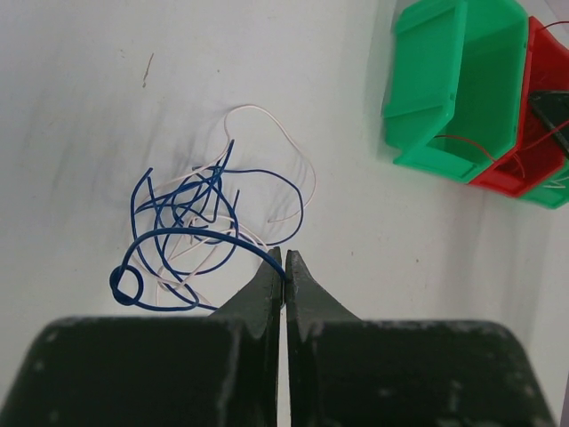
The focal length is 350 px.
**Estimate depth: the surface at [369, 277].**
14.4 in

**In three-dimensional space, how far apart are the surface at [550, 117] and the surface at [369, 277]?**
10.1 in

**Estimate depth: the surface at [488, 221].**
19.1 in

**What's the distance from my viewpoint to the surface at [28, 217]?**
8.2 in

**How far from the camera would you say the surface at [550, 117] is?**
14.4 in

